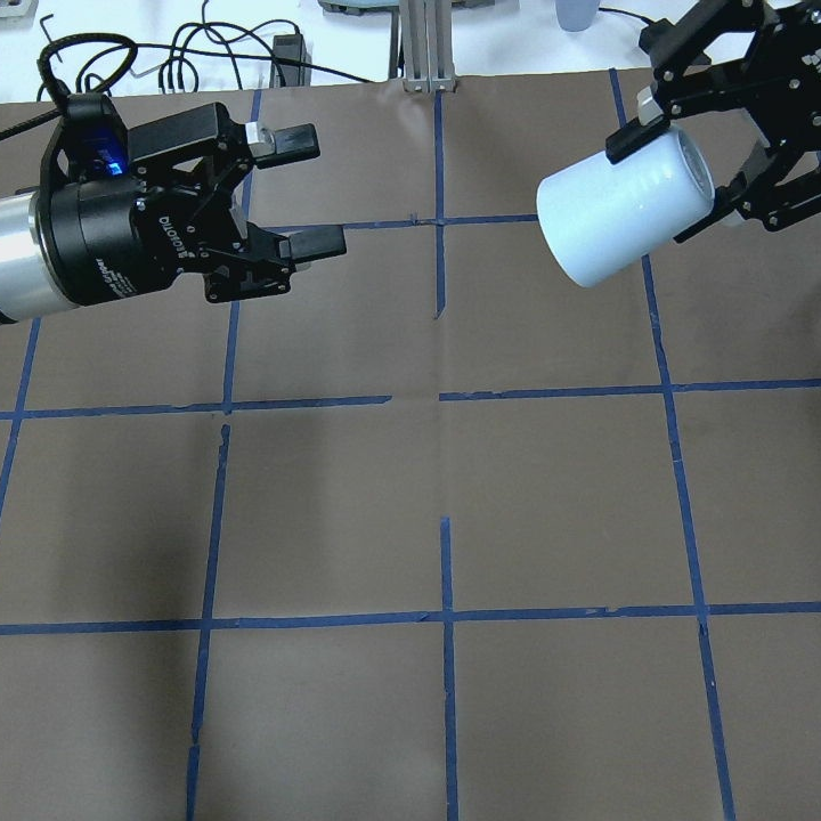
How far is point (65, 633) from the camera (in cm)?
79.9
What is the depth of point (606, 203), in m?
0.449
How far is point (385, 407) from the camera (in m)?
0.881
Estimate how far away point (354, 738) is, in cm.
74.5
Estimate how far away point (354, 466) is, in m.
0.857
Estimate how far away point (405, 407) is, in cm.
88.1
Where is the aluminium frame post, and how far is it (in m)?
(427, 25), 0.971 m
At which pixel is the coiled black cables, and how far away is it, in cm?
(277, 43), 121.3 cm
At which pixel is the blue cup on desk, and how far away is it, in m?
(572, 15), 1.177 m
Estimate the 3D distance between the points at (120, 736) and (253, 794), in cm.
14.2
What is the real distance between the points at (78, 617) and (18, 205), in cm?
47.7
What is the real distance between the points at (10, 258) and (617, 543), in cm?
59.6
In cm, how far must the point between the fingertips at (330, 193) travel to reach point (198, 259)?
9.4
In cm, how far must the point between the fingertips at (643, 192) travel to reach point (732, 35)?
10.1
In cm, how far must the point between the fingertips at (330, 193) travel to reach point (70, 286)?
17.0
